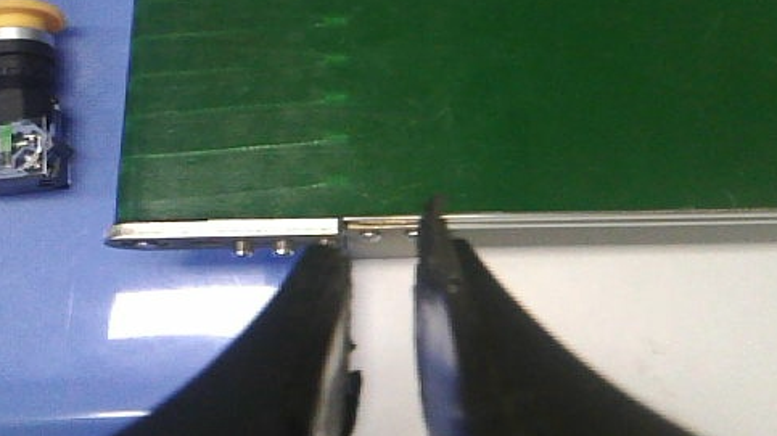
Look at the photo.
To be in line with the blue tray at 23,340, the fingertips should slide 139 mm to the left.
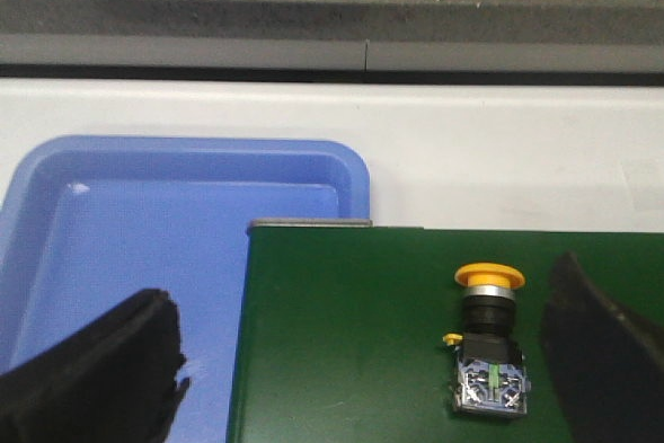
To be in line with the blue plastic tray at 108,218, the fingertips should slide 179 mm to the left.
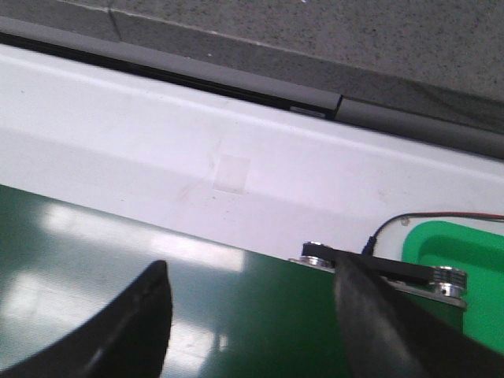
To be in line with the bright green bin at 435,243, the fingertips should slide 159 mm to the right.
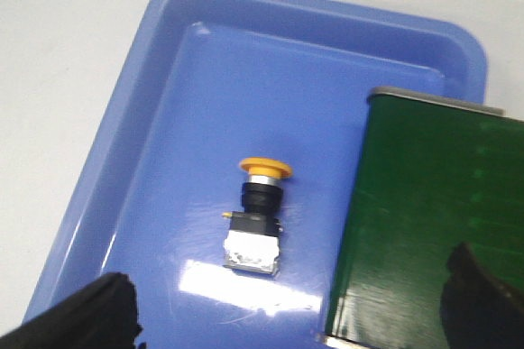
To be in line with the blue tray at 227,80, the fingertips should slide 44 mm to the left.
